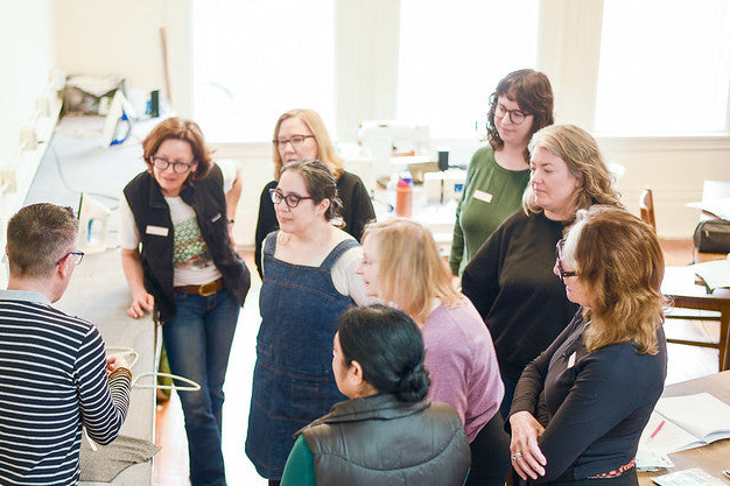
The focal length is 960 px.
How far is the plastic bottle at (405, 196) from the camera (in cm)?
519.5
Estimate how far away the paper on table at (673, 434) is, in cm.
286.5
